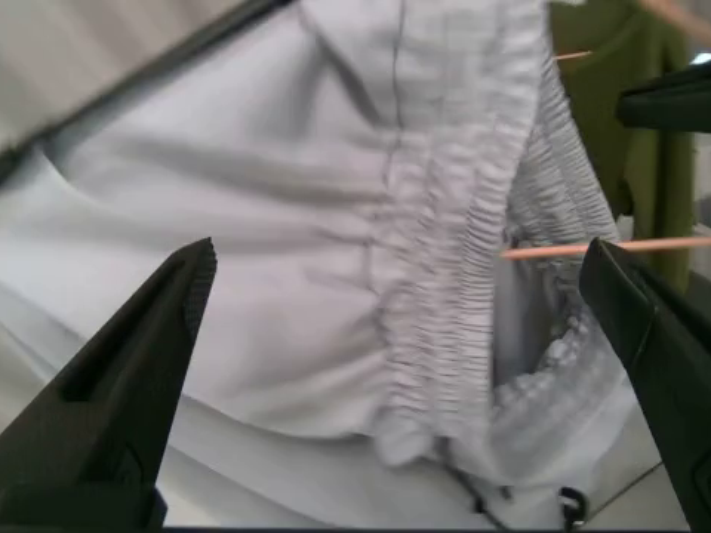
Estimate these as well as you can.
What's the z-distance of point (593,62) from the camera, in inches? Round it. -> 22 in
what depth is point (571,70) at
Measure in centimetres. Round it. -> 58 cm
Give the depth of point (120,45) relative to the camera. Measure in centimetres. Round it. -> 103 cm
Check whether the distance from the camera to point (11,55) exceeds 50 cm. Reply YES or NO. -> YES
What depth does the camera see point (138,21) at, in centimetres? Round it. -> 102 cm
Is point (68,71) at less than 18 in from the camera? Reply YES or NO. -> NO
